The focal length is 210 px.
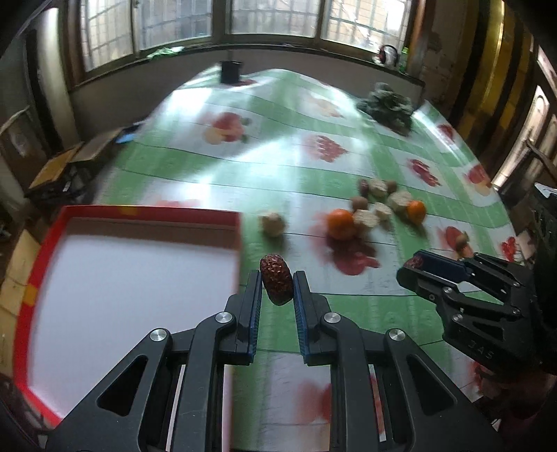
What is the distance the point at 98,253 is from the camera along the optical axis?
0.609 feet

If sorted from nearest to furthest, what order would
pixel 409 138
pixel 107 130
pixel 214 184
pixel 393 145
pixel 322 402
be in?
pixel 322 402, pixel 214 184, pixel 393 145, pixel 409 138, pixel 107 130

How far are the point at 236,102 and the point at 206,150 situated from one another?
0.150 m

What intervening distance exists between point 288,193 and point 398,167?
244mm

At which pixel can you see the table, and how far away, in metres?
(279, 167), 0.314 metres

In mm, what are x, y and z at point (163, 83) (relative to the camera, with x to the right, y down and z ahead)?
(-751, -962, 1049)

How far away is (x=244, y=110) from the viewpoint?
37.5cm

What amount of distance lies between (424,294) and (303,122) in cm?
39.6

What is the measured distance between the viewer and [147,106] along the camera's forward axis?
1.150m

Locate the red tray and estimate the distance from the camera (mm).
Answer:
(223, 218), 221 mm

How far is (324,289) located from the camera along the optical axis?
0.657 feet

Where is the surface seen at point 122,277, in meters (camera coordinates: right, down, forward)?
(-0.158, 0.052, 0.175)

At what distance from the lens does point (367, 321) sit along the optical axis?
18.0 cm

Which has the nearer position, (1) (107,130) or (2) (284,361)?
(2) (284,361)

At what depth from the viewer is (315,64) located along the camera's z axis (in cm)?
101.0

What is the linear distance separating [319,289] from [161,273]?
0.511 feet

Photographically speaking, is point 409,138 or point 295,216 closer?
point 295,216

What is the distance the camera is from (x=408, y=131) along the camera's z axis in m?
0.494

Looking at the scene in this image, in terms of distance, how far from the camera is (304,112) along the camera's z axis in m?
0.435
